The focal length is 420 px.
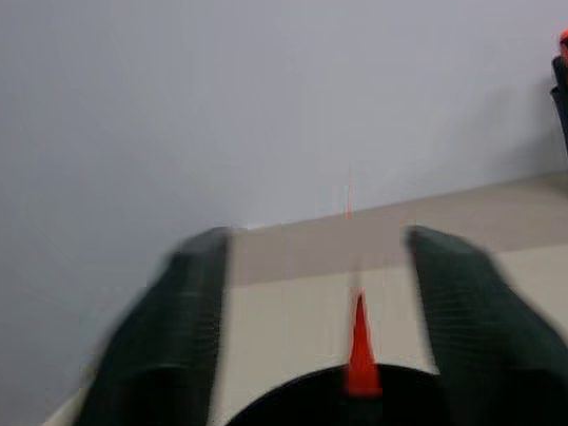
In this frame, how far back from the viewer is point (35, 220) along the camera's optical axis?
81.1 cm

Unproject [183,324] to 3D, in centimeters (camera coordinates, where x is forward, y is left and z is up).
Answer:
(6.6, 1.6, -1.7)

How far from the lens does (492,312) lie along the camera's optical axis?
67mm

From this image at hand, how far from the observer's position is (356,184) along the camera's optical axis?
0.63m

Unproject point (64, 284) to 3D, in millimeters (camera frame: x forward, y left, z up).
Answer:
(857, 453, -148)

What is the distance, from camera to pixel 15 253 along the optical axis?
0.86m

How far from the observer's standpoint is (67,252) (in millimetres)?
821

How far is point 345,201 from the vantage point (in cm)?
64.6

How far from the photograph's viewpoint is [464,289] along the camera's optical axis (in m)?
0.07

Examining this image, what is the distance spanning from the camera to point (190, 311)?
0.07 m

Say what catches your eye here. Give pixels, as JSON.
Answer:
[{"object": "marker", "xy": [363, 354]}]
